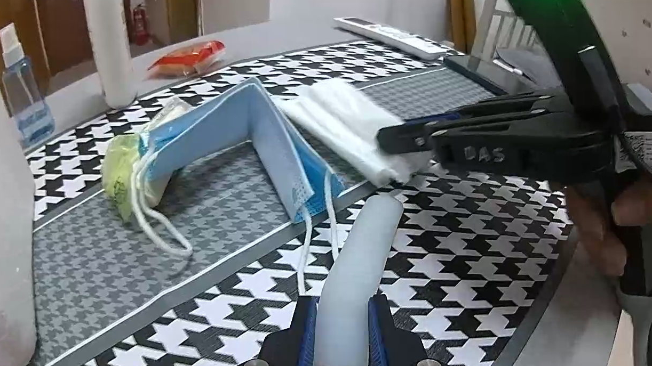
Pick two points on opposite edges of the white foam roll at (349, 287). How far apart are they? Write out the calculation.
Physical size ≈ 2.2 cm
Opposite edges: (325, 282), (374, 292)
Apparent size = √((374 − 325)² + (292 − 282)²) = 50 px
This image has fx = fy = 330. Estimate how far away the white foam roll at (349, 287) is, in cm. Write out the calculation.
Depth = focal length × physical size / apparent size = 330 × 2.2 / 50 = 14.5 cm
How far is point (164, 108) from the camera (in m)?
0.193
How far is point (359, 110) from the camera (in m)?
0.213
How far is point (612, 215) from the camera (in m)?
0.128
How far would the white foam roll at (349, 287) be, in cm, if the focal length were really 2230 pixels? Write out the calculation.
Depth = focal length × physical size / apparent size = 2230 × 2.2 / 50 = 98.1 cm
